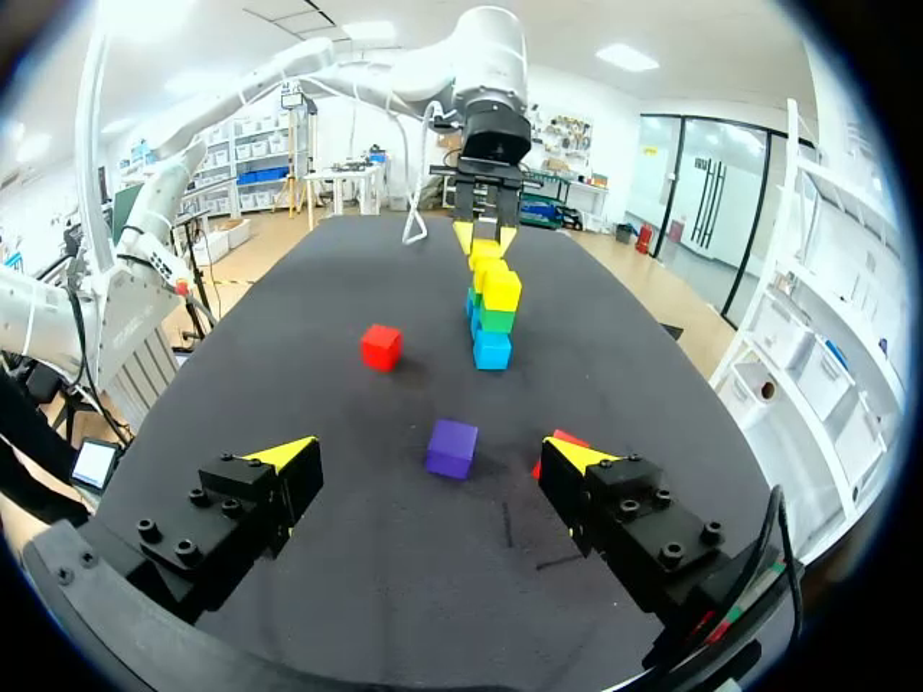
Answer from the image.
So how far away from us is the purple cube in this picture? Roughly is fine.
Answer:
7 inches.
